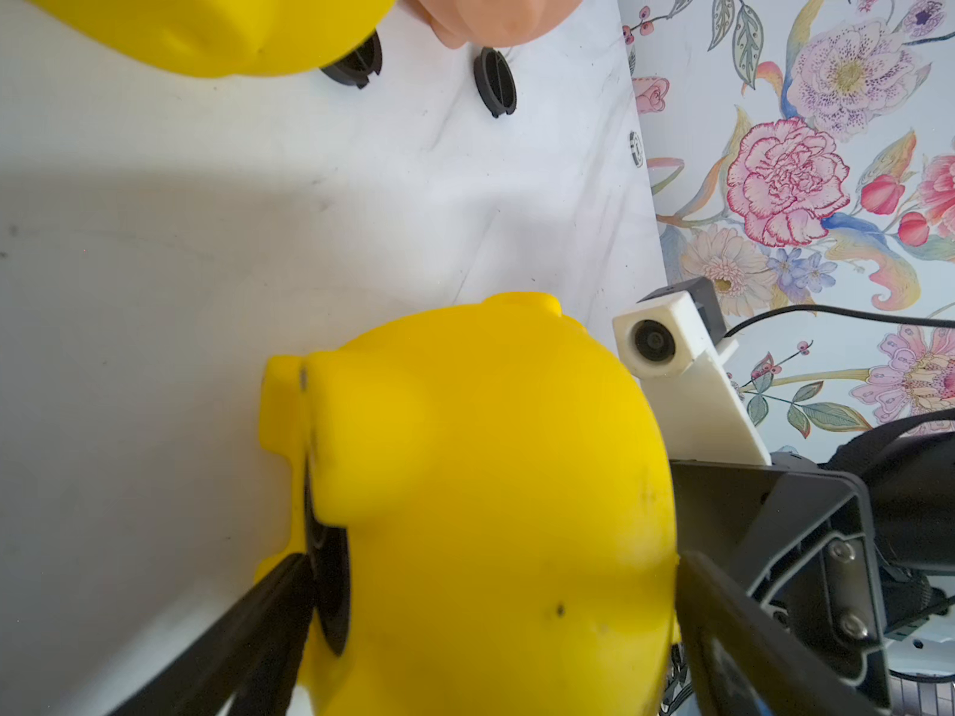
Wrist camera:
Question: How far are you from the peach-pink piggy bank? Measure from the fingertips.
(1) 0.052 m
(2) 0.098 m
(3) 0.185 m
(4) 0.027 m
Answer: 3

